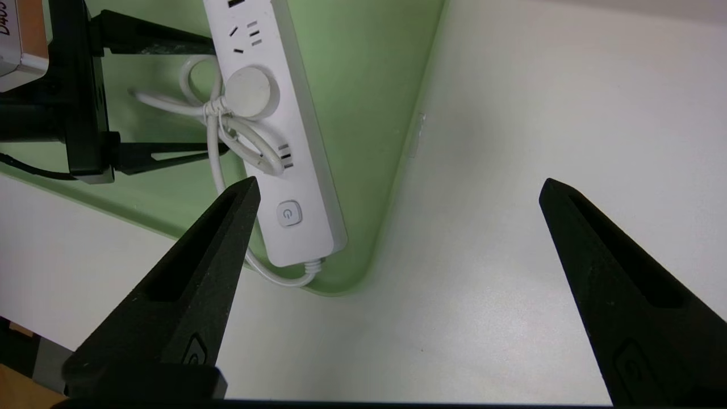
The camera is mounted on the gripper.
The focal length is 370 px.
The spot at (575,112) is zero centimetres above the table.
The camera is twenty-five centimetres above the table.
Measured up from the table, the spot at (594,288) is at sixteen centimetres.
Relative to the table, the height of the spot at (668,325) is eighteen centimetres.
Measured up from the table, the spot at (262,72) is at four centimetres.
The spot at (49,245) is zero centimetres above the table.
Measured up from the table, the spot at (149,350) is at twenty-one centimetres.
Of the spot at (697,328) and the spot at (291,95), the spot at (291,95) is lower.
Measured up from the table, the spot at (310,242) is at three centimetres.
